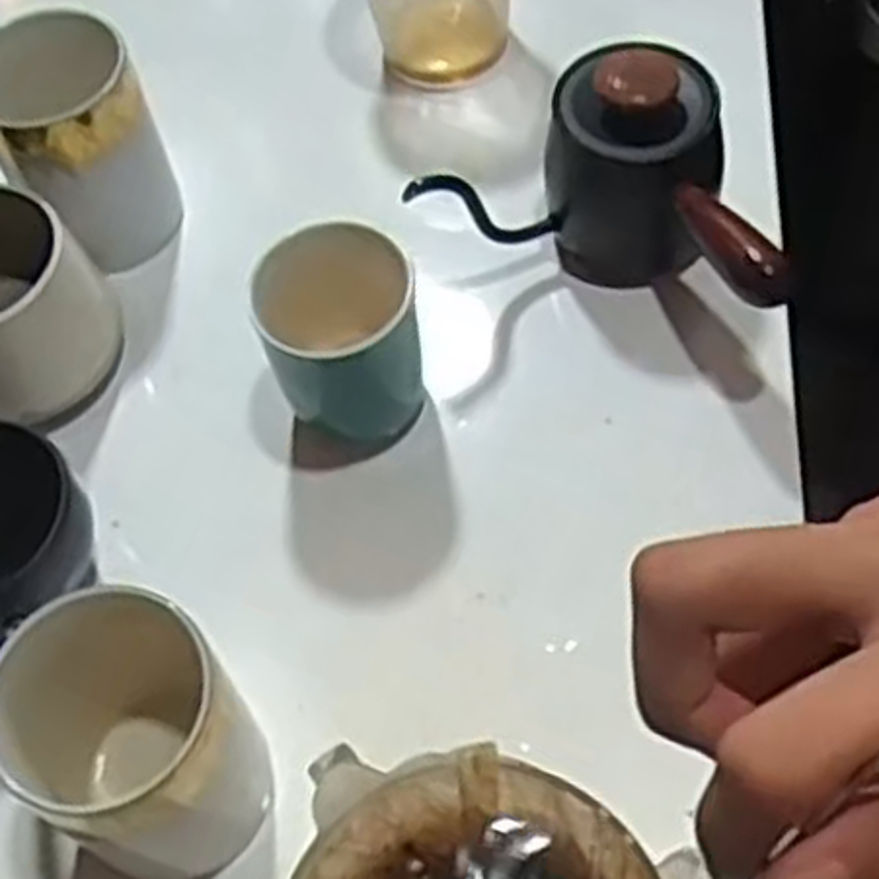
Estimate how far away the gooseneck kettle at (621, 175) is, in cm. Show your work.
Opposite edges: (402, 200), (778, 247)
Actual size: about 16.6 cm
Size in pixels = sqrt((778 - 402)^2 + (247 - 200)^2) = 379 px
Focal length: about 1310 px
Distance = focal length * actual size / size in pixels = 1310 * 16.6 / 379 = 57.4 cm
